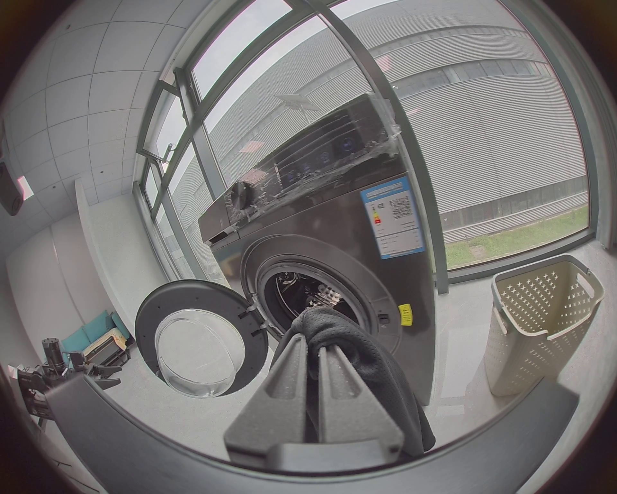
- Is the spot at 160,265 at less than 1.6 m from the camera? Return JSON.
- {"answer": false}
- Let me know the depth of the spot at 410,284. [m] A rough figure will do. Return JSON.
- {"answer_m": 0.23}
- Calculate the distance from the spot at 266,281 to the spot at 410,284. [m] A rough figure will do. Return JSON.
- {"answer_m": 0.34}
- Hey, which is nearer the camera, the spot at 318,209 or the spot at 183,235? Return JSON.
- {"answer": "spot at 318,209"}
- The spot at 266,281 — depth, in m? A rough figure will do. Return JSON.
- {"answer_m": 0.43}
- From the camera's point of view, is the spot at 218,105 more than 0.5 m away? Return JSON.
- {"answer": true}
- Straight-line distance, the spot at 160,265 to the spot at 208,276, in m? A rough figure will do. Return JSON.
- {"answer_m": 1.67}
